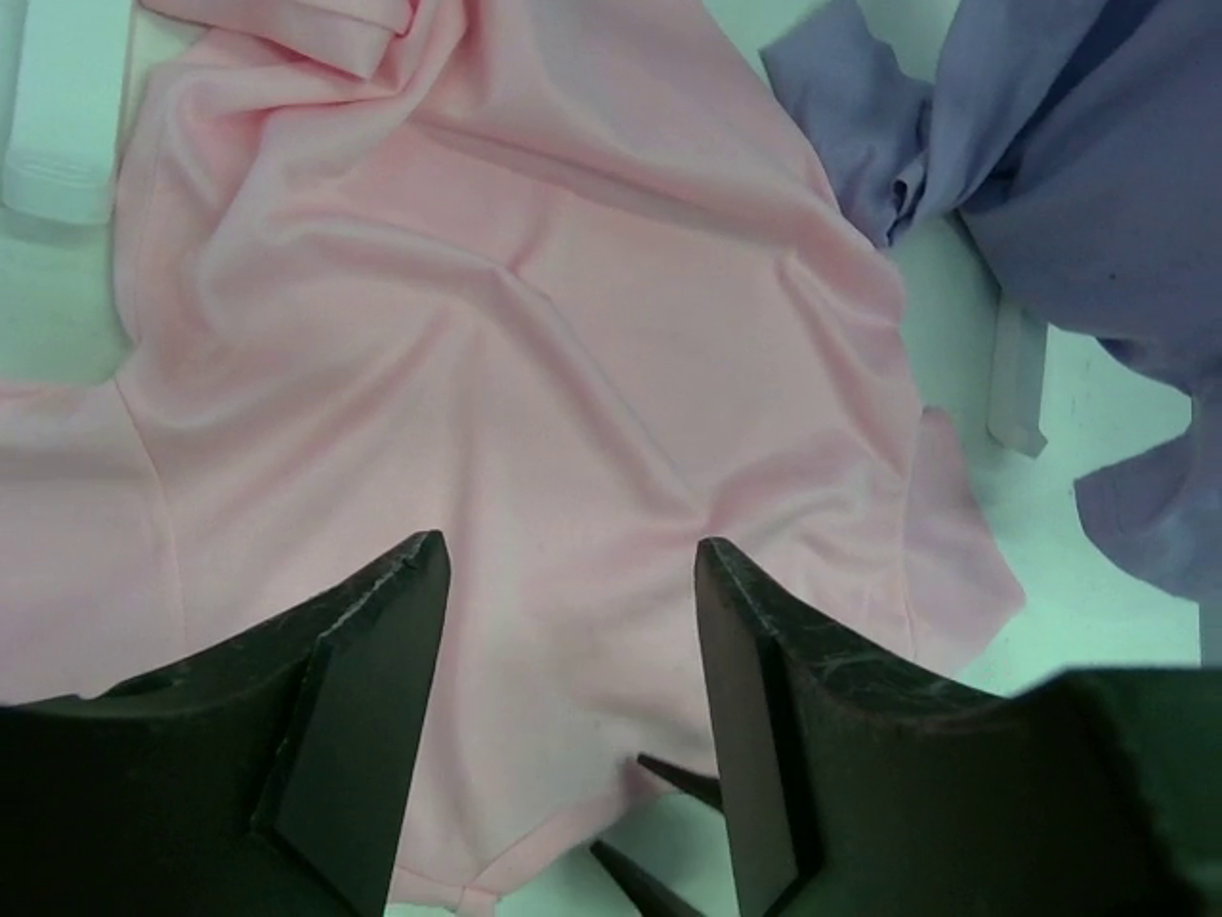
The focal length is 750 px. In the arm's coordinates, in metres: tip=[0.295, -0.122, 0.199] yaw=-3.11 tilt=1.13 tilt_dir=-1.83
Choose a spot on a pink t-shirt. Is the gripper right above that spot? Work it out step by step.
Pink t-shirt: at (510, 277)
Going straight down, the gripper lands at: (353, 569)
Error right in the image ≈ 0.062 m
Error up in the image ≈ 0.135 m
Image right, in the arm's axes = (cos(yaw), sin(yaw)) = (cos(-3.11), sin(-3.11)) = (-1.000, -0.032)
Image up, in the arm's axes = (-sin(yaw), cos(yaw)) = (0.032, -1.000)
Move = error right × image right + error up × image up = 0.062 × (-1.000, -0.032) + 0.135 × (0.032, -1.000) = (-0.058, -0.137) m
Target = tip + move = (0.295, -0.122) + (-0.058, -0.137) = (0.237, -0.259) m
Distance to move = √((-0.058)² + (-0.137)²) = 0.149 m
Lined up (within 0.02 m)? 0.149 ≥ 0.02, so no
